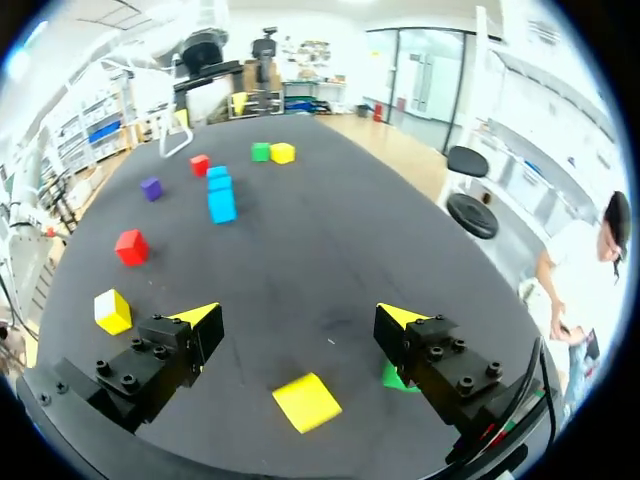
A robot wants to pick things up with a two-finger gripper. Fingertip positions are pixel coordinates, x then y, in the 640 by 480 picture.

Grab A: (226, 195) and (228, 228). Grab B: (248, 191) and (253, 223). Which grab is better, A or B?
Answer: A

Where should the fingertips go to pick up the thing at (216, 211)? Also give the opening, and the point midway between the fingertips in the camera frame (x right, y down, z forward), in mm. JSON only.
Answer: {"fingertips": [[204, 215], [242, 206]], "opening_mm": 53, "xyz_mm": [-108, -28, 263]}

